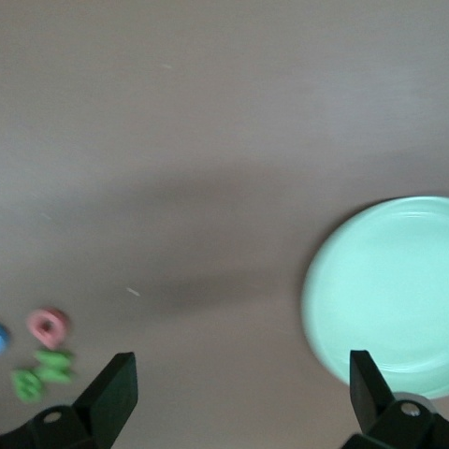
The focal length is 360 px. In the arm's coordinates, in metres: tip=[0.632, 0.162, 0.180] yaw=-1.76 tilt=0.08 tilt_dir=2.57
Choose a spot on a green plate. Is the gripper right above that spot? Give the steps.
Green plate: pixel (419, 282)
Where the gripper would land: (258, 253)
Error right in the picture ≈ 0.153 m
Error up in the picture ≈ -0.030 m
Picture right, in the arm's axes = (cos(yaw), sin(yaw)) = (cos(-1.76), sin(-1.76)) = (-0.188, -0.982)
Picture up, in the arm's axes = (-sin(yaw), cos(yaw)) = (0.982, -0.188)
Move = error right × picture right + error up × picture up = 0.153 × (-0.188, -0.982) + (-0.030) × (0.982, -0.188) = (-0.058, -0.145) m
New position = tip + move = (0.632, 0.162) + (-0.058, -0.145) = (0.574, 0.017) m
Distance to move = √((-0.058)² + (-0.145)²) = 0.156 m
Lined up (within 0.02 m)? 0.156 ≥ 0.02, so no
